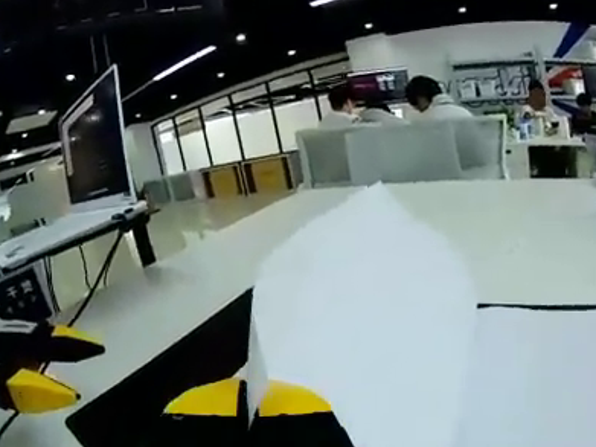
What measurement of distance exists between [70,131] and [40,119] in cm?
513.7

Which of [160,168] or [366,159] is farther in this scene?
[160,168]

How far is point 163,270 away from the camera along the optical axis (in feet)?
1.960

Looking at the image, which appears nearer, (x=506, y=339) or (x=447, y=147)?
(x=506, y=339)

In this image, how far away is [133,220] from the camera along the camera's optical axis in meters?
0.475

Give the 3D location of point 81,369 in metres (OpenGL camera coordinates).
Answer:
(-0.246, -0.171, -0.283)

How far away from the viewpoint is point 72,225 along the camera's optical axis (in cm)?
43.8

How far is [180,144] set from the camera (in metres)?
5.206

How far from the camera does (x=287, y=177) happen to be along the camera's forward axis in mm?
5401

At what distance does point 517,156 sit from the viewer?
6.820ft

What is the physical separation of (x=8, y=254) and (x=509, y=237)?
796 mm

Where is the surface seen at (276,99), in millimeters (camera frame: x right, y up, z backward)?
(-318, 2148, -5302)

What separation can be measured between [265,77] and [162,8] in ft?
16.939

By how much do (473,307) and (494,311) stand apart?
2.6 centimetres

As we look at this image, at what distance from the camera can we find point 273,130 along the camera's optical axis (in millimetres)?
5395

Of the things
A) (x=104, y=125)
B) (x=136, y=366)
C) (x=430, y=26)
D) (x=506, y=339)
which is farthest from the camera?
(x=430, y=26)

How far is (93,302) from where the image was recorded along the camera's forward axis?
48.3 cm

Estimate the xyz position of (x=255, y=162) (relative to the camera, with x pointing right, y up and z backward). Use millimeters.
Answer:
(-712, 1046, -5395)

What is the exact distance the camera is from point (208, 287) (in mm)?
482

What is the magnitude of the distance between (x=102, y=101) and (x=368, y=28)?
4.941m

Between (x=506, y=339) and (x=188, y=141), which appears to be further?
(x=188, y=141)

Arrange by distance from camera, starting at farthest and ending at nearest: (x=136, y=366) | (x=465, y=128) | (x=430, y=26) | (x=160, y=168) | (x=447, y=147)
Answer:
(x=160, y=168) > (x=430, y=26) > (x=465, y=128) > (x=447, y=147) > (x=136, y=366)

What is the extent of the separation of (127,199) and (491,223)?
65.0 centimetres
